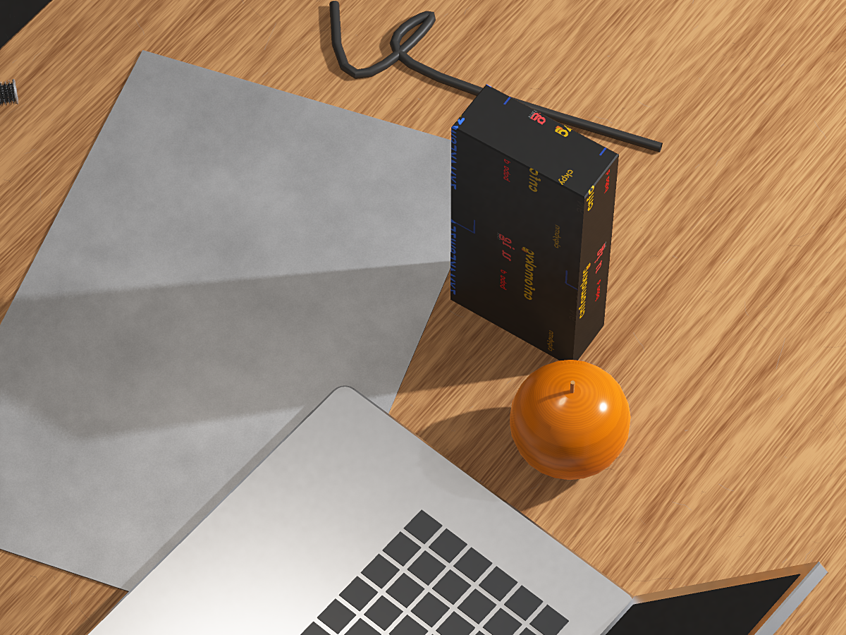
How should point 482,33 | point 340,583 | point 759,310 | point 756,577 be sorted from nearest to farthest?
point 756,577 < point 340,583 < point 759,310 < point 482,33

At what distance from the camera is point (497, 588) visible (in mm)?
1676

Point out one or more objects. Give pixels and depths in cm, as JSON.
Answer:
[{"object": "box", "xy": [531, 224], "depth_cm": 167.2}]

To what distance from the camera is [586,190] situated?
5.314ft

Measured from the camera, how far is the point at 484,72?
74.45 inches

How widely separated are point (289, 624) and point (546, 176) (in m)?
0.295

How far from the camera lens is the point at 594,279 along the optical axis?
1.717m

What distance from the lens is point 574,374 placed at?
5.559 ft

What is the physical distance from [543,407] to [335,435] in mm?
131

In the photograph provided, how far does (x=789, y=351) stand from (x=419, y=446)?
0.778ft

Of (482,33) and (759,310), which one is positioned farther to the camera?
(482,33)

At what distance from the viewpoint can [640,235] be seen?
1.823 meters

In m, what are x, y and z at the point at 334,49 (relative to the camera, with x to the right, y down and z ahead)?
(-0.058, -0.174, 1.895)

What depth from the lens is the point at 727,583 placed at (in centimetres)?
156.7

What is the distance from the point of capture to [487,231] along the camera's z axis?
1.708 meters

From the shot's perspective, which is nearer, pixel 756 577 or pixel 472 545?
pixel 756 577

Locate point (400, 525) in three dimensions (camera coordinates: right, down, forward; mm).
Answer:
(-13, 121, 1699)

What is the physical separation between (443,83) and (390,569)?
359 mm
